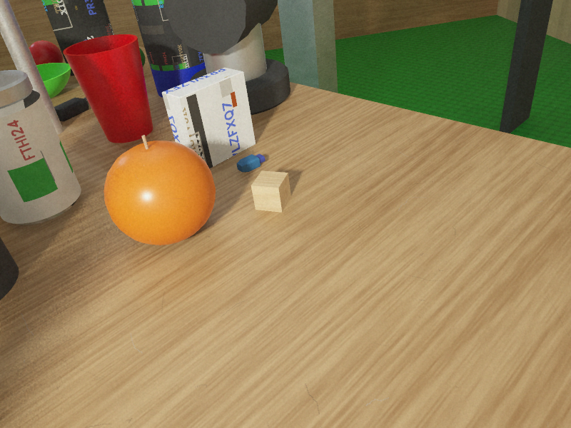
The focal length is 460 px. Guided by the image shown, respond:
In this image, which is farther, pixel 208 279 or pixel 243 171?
pixel 243 171

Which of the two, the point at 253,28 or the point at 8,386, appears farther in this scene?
the point at 253,28

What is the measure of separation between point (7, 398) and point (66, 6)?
2.252 feet

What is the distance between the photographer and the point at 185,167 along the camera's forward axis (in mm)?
332

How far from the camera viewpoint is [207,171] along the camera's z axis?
1.151ft

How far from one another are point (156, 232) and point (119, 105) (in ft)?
0.799

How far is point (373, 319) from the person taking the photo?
11.05 inches

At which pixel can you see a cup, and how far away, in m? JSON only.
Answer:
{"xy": [113, 85], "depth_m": 0.497}

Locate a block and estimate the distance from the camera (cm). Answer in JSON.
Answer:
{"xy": [271, 191], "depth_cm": 37.7}

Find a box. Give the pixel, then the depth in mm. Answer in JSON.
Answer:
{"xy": [212, 115], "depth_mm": 443}

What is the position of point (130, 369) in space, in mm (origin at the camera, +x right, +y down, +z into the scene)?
(-92, 92, 271)

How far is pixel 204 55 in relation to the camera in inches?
22.37

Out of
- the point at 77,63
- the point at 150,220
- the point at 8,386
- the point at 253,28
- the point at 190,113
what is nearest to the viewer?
the point at 8,386

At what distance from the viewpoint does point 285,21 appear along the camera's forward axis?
1702 mm

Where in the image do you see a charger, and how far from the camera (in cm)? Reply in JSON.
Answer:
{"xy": [71, 108], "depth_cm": 62.4}

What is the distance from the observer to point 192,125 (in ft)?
1.413

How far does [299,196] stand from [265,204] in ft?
0.111

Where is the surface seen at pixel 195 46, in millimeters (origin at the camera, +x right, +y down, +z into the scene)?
(-104, -195, 533)

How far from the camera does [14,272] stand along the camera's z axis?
352mm

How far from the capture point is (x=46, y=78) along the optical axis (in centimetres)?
75.5

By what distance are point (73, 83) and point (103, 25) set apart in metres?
0.112
